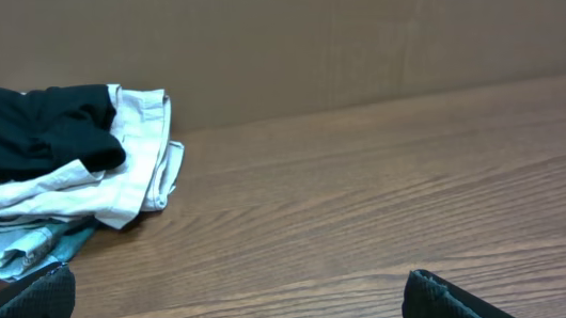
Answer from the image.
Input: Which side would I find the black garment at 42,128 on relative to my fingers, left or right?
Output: left
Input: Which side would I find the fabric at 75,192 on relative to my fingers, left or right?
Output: left
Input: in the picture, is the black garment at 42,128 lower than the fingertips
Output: no
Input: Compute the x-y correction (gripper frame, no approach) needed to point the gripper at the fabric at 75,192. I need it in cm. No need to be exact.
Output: left 16 centimetres; down 11 centimetres
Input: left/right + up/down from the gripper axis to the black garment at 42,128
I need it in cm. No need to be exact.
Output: left 23 centimetres; down 7 centimetres
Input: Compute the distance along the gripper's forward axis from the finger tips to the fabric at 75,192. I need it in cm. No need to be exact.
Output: 22 centimetres
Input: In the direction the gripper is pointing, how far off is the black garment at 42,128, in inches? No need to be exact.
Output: 12 inches
